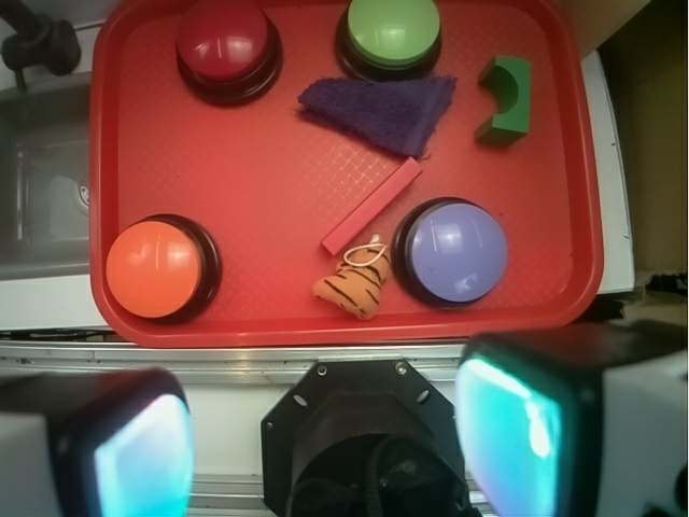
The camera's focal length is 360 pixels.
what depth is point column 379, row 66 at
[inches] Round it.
About 10 in
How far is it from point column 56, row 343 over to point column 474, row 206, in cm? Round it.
About 34 cm
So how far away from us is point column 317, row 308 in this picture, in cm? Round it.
About 28 cm
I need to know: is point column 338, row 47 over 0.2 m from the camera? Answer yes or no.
Yes
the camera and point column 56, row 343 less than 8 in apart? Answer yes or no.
No
